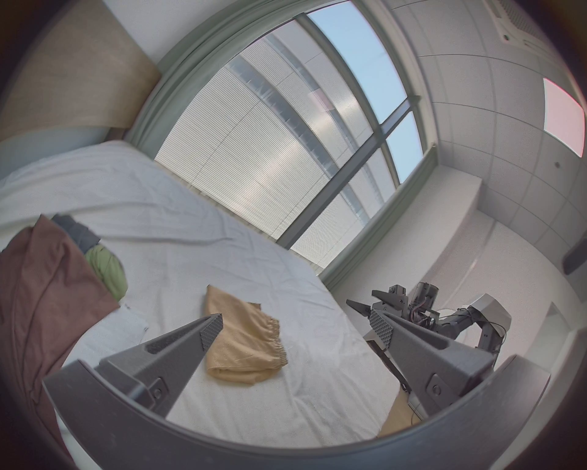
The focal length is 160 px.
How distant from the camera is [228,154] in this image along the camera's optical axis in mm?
1052

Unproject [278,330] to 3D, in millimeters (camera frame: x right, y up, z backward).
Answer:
(-49, -301, -457)

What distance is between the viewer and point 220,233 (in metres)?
0.813

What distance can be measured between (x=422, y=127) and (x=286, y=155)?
225.1 cm

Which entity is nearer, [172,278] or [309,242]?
[172,278]

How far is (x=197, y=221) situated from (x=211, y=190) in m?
0.524

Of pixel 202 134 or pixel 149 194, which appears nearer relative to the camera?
pixel 149 194

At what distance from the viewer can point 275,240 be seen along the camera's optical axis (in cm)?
164.6

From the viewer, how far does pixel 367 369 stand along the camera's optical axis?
0.649m

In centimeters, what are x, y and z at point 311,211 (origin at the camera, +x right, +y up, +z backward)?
(18.1, 23.4, -155.9)

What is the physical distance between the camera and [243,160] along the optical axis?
1124 mm

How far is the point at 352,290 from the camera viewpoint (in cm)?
202.0

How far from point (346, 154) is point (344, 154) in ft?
0.136

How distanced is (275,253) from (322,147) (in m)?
1.052

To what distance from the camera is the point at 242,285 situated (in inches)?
23.69

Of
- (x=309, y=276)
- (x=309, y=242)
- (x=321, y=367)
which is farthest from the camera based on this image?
(x=309, y=242)

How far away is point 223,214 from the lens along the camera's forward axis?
42.48 inches

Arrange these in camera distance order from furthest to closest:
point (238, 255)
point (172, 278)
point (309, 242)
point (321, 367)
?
point (309, 242)
point (238, 255)
point (321, 367)
point (172, 278)

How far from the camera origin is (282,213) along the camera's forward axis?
152.8cm

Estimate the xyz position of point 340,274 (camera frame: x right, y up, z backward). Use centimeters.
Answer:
(62.2, -51.9, -203.6)

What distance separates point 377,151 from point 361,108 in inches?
19.72

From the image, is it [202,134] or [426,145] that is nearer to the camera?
[202,134]

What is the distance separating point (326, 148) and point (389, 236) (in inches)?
58.77
